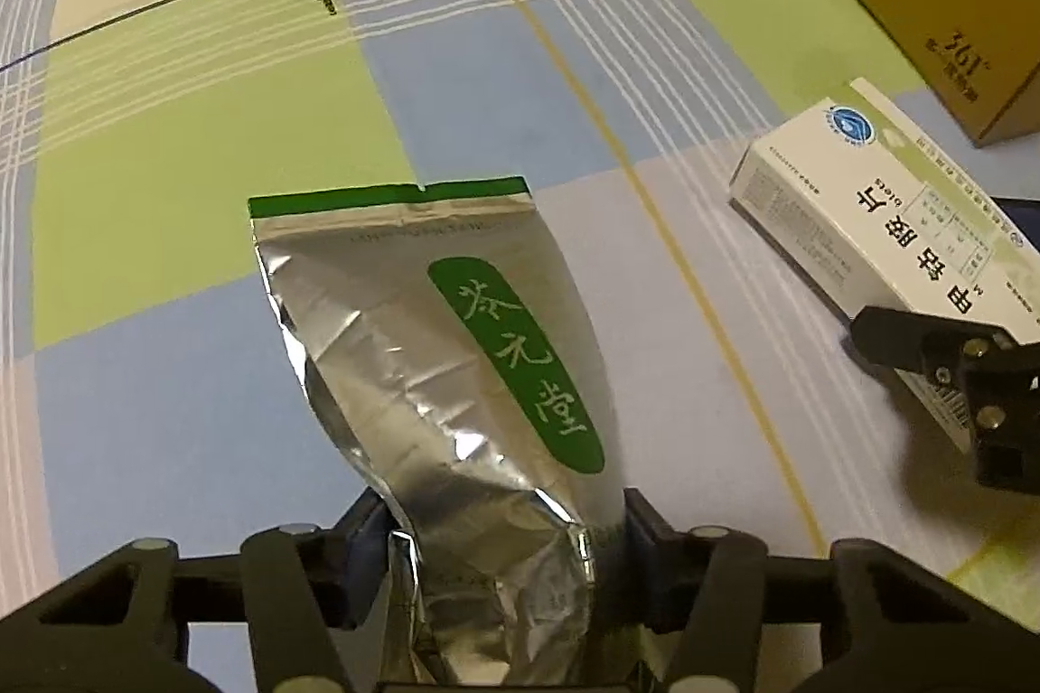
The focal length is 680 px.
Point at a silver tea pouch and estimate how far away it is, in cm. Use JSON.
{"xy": [447, 379], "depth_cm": 12.9}
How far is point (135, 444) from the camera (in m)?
0.180
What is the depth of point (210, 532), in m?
0.171
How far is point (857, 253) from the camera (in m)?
0.180
